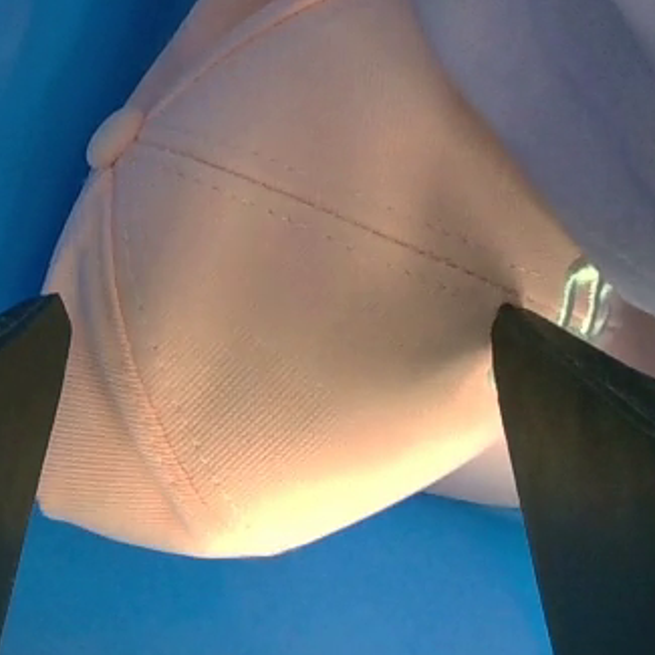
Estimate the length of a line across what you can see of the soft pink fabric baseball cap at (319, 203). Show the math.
Actual size ~ 9.1 cm
Endpoints: (92, 146), (571, 267)
Size in the image = sqrt((571 - 92)**2 + (267 - 146)**2) = 494 px
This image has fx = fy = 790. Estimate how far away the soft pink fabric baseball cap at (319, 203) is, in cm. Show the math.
Depth = focal length * actual size / size in the image = 790 * 9.1 / 494 = 14.6 cm
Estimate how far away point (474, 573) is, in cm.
22.8
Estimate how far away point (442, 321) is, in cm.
14.3
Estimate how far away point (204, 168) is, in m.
0.140
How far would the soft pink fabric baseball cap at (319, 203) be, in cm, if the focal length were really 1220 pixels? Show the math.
Depth = focal length * actual size / size in the image = 1220 * 9.1 / 494 = 22.5 cm
